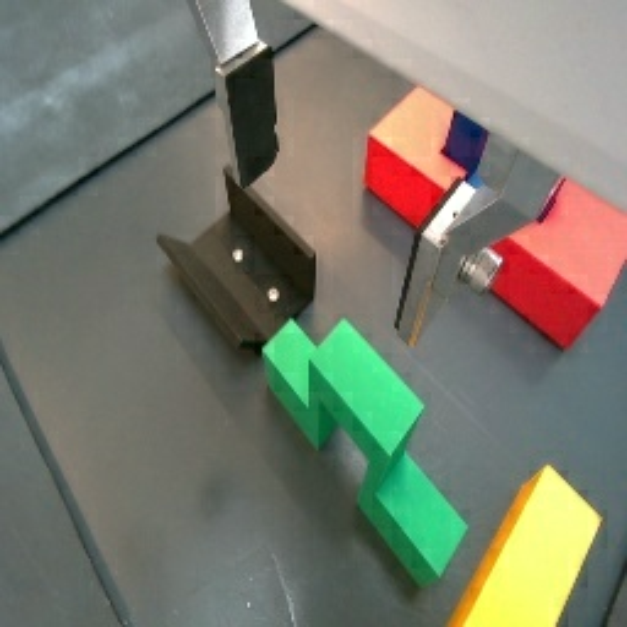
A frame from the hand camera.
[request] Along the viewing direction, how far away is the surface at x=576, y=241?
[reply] The surface at x=576, y=241 sits about 0.319 m away.
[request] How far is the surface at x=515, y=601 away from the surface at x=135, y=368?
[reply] It's about 0.307 m.
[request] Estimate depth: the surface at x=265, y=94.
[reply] It's 0.157 m away.
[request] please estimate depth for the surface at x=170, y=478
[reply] It's 0.291 m away.
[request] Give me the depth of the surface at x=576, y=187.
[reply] The camera is 0.347 m from the surface at x=576, y=187.
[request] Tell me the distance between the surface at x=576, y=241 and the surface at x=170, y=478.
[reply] Somewhere around 0.362 m.
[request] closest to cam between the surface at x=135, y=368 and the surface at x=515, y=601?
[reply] The surface at x=515, y=601 is nearer.
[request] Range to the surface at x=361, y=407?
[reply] Depth: 0.209 m.
